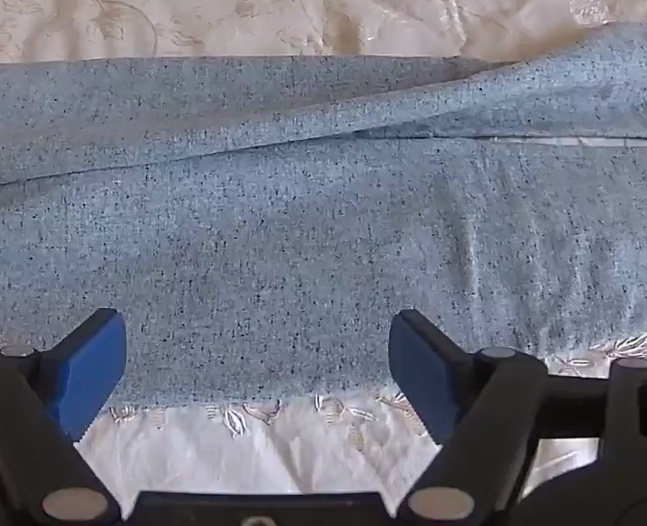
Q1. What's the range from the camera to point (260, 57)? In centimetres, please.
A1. 51.0

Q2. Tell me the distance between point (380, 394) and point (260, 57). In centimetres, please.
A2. 29.9

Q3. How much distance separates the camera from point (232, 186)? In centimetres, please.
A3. 44.2

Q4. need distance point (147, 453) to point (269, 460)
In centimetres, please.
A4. 7.4

